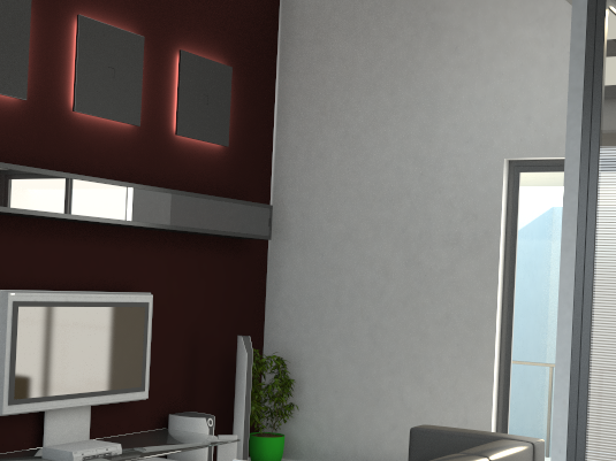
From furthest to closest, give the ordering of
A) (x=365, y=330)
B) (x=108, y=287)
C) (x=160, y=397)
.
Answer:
1. (x=365, y=330)
2. (x=160, y=397)
3. (x=108, y=287)

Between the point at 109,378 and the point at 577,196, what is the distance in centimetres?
485

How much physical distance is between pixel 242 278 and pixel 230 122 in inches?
53.7

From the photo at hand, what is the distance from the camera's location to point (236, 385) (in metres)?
8.34

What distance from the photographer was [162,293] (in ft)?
26.6

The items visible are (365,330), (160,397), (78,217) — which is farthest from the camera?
(365,330)

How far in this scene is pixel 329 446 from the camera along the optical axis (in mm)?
8860

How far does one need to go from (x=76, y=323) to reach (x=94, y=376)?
43 centimetres

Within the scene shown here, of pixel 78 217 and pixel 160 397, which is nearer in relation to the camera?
pixel 78 217

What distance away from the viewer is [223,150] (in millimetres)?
8765

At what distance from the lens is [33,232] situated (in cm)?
699

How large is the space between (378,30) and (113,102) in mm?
2549

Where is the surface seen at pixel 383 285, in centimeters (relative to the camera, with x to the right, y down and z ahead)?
(65, 47, 869)

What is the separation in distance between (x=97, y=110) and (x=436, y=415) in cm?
362

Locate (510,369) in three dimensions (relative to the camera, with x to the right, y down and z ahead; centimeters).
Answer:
(164, 112, 814)

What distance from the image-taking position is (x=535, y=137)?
26.4 feet

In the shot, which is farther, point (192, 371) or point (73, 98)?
point (192, 371)

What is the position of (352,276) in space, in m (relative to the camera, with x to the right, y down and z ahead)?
(0.39, 0.40, 8.86)

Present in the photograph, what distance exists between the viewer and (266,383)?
9.26m

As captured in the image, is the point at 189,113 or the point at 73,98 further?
the point at 189,113

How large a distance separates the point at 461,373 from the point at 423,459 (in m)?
1.45

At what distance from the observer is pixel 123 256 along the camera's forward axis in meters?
7.73

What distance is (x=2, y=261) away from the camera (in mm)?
6765
